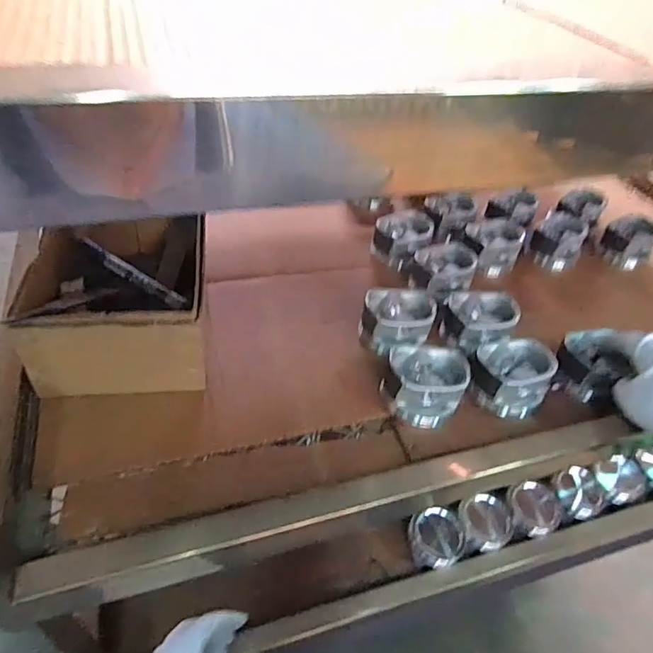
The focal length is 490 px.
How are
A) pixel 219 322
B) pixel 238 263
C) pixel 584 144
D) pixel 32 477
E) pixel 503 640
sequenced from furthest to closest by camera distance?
pixel 584 144, pixel 503 640, pixel 238 263, pixel 219 322, pixel 32 477

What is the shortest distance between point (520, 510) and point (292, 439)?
436 mm

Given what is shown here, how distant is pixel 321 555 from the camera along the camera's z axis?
65.2 centimetres

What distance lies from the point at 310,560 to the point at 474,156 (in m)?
1.232

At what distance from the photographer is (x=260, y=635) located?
59.5 cm

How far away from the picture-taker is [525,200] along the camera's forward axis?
28.73 inches

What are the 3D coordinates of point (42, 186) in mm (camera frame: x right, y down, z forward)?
(-240, -118, 418)

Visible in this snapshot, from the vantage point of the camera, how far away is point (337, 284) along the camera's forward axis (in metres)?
0.635

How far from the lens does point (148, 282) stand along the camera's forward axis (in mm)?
485

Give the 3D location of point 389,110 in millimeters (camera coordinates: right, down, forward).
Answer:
(188, -643, 1471)

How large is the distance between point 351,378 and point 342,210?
0.326m

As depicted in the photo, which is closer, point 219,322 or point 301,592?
point 219,322

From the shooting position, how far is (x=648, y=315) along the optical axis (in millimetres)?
644

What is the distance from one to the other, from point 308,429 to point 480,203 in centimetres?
45.4

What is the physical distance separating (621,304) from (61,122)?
26.38 inches

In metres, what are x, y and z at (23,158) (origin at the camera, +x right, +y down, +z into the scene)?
(-0.242, -0.134, 0.396)

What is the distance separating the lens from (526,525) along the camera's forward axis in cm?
71.0

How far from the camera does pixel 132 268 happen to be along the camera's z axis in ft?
1.625

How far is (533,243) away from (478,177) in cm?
85.9

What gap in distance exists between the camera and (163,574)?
364mm

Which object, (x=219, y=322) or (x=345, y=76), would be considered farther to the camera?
(x=345, y=76)

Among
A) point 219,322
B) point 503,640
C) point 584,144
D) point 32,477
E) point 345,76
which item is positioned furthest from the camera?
point 584,144

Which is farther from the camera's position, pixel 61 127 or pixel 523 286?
pixel 523 286
